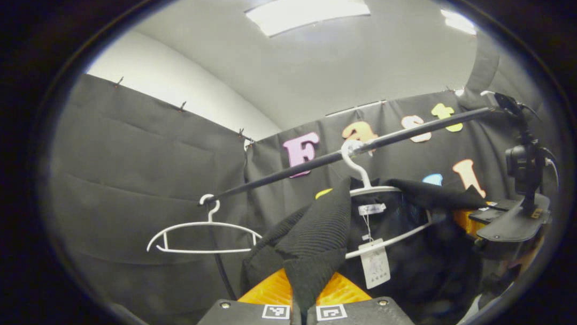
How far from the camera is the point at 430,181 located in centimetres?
64.5

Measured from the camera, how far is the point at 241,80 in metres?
2.005

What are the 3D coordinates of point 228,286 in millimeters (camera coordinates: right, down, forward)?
(-215, 451, 396)

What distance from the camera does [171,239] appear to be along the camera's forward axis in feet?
2.117

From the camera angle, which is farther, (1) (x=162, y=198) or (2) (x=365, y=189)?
(1) (x=162, y=198)

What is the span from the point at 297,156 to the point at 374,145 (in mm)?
999

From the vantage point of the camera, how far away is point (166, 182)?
787 mm

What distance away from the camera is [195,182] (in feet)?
3.204

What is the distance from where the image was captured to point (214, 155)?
4.008 feet

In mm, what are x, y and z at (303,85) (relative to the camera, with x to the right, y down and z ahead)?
(178, -1186, 2096)

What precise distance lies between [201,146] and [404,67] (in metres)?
2.449

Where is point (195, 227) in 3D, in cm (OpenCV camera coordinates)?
(-54.6, 40.7, 82.0)

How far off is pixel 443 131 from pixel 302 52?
1.744 metres

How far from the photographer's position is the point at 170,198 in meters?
0.770

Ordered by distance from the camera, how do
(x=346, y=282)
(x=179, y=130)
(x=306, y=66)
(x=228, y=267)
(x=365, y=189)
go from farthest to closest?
(x=306, y=66) > (x=179, y=130) > (x=228, y=267) > (x=365, y=189) > (x=346, y=282)

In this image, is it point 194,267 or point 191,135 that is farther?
point 191,135

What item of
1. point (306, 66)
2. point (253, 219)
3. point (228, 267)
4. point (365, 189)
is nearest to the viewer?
point (365, 189)

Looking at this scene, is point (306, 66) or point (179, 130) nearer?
point (179, 130)

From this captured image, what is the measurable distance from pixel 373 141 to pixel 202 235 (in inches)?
39.49

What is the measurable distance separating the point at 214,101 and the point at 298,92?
1138 mm

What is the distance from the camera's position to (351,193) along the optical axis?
24.6 cm

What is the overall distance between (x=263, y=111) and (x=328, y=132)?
168.5 centimetres

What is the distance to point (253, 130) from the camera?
7.077 feet
